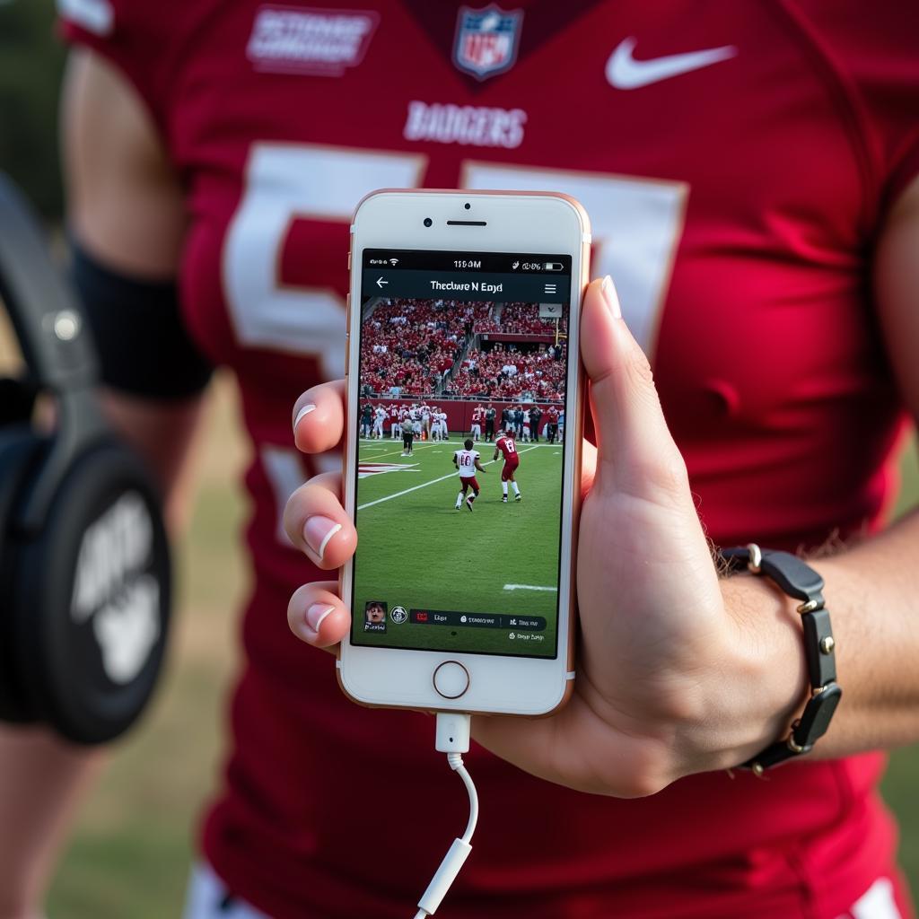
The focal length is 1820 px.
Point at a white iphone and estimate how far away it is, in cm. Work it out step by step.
Pixel: (463, 451)
Edges: (456, 709), (470, 194)
Apparent size = sqrt((470 - 456)^2 + (709 - 194)^2) = 515 px
Actual size ≈ 13.0 cm
Distance = focal length * actual size / apparent size = 1820 * 13.0 / 515 = 45.9 cm
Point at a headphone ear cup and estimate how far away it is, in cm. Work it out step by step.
Pixel: (96, 599)
Edges: (79, 742), (112, 442)
Apparent size = sqrt((112 - 79)^2 + (742 - 442)^2) = 302 px
Actual size ≈ 10.1 cm
Distance = focal length * actual size / apparent size = 1820 * 10.1 / 302 = 60.9 cm
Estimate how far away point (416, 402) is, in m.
0.463
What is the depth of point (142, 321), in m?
0.695
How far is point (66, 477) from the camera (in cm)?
59.5
